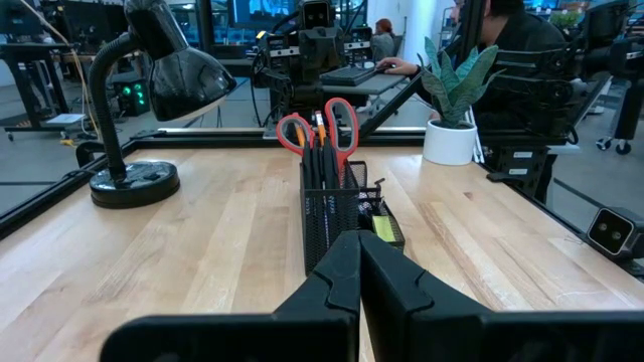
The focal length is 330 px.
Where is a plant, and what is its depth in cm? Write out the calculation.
Pixel: (457, 86)
Edge pixels: (422, 81), (486, 88)
Apparent size = √((486 - 422)² + (88 - 81)²) = 64 px
Actual size ≈ 11.9 cm
Depth = focal length × actual size / apparent size = 330 × 11.9 / 64 = 61.4 cm
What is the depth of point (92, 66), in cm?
46.4
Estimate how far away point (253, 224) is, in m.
0.443
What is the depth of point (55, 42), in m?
3.465
